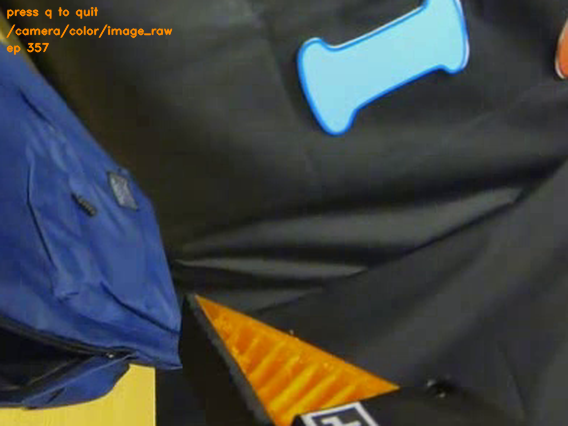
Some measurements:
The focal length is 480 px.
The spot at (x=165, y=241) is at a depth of 78 centimeters.
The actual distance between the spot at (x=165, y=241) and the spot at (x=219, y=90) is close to 32 centimeters.
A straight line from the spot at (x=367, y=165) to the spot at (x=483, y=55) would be 29 centimeters long.
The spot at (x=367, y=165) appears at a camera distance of 76 centimeters.
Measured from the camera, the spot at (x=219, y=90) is 60 centimeters away.
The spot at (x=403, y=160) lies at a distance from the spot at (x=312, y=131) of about 20 centimeters.
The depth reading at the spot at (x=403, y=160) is 78 centimeters.
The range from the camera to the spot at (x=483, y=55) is 70 centimeters.
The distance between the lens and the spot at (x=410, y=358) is 85 centimeters.
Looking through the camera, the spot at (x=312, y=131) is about 68 centimeters away.
